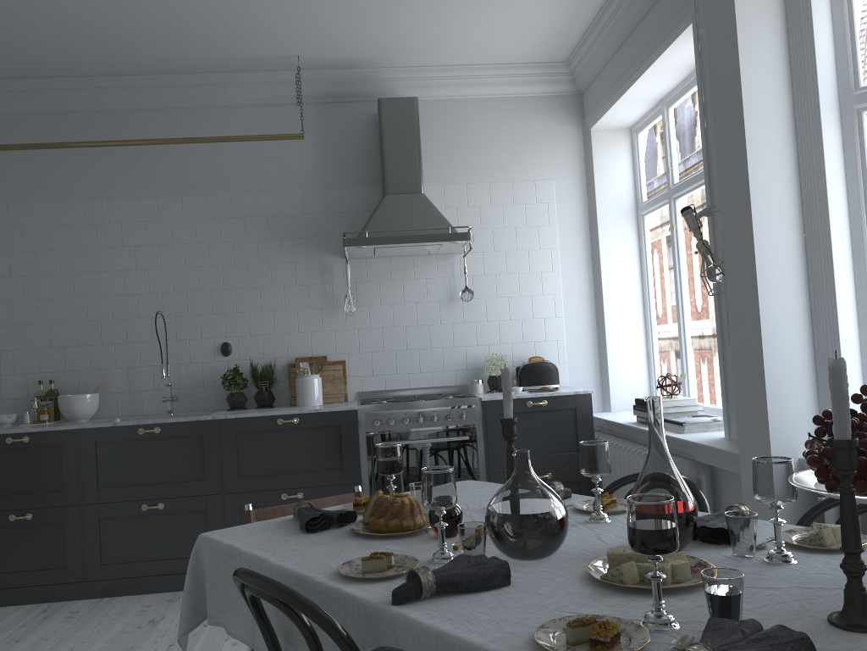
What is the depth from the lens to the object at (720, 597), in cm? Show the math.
Edges: (723, 567), (723, 618)
Actual size parallel to the image plane ≈ 8.2 cm
Size in the image = 618 − 567 = 51 px
Focal length ≈ 750 px
Depth = focal length × actual size ÷ size in the image = 750 × 8.2 ÷ 51 = 120.6 cm
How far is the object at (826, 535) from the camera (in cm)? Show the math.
Edges: (812, 533), (840, 533)
Actual size parallel to the image plane ≈ 6.3 cm
Size in the image = 840 − 812 = 28 px
Depth = focal length × actual size ÷ size in the image = 750 × 6.3 ÷ 28 = 168.8 cm
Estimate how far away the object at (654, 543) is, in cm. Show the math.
Edges: (653, 494), (652, 629)
Actual size parallel to the image plane ≈ 22.9 cm
Size in the image = √((653 − 652)² + (629 − 494)²) = 135 px
Depth = focal length × actual size ÷ size in the image = 750 × 22.9 ÷ 135 = 127.2 cm
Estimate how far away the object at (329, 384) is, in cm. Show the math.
Edges: (288, 381), (347, 381)
Actual size parallel to the image plane ≈ 41.2 cm
Size in the image = 347 − 288 = 59 px
Depth = focal length × actual size ÷ size in the image = 750 × 41.2 ÷ 59 = 523.7 cm
